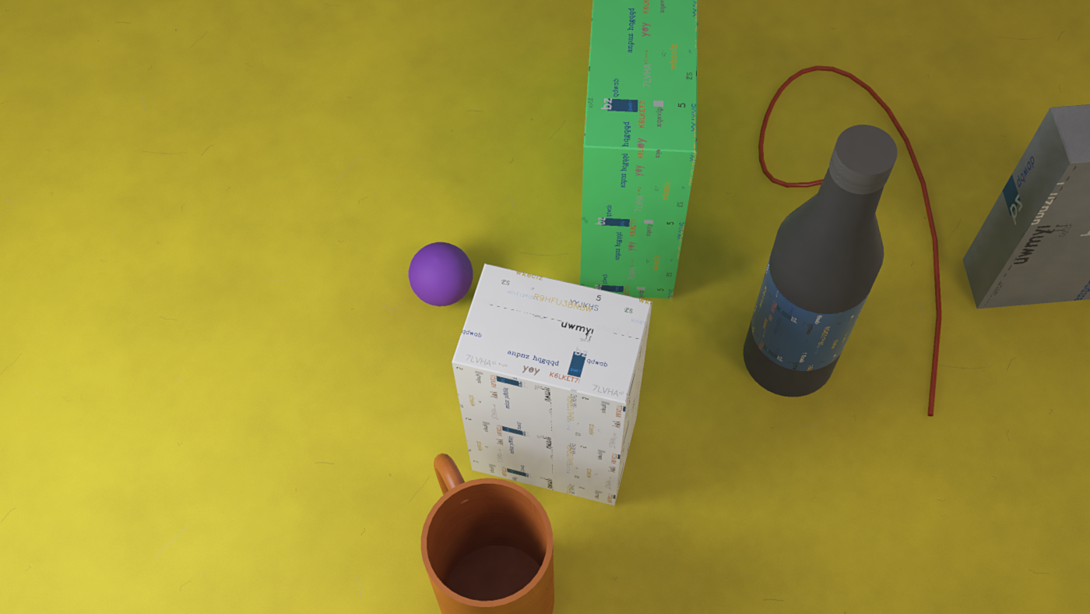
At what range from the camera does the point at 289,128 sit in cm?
88.8

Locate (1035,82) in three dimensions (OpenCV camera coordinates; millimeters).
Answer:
(365, -167, 900)

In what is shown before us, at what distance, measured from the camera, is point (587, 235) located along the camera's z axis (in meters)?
0.752

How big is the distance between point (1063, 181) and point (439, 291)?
379mm

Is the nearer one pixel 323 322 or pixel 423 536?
pixel 423 536

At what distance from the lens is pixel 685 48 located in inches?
27.60

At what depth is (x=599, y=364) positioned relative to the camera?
0.620 m

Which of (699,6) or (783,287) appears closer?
(783,287)

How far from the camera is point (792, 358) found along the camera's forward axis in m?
0.734

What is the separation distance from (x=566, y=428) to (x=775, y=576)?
0.567ft

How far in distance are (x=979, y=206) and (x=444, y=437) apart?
0.407m

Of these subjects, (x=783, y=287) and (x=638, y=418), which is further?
(x=638, y=418)

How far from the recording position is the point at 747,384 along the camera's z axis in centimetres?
78.7

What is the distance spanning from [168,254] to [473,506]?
0.317 metres

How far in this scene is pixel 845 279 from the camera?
2.144 ft

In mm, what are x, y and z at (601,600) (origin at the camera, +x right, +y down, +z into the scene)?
(34, 175, 722)

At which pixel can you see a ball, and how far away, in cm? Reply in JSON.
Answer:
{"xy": [441, 273], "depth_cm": 78.3}

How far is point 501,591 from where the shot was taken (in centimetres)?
72.1
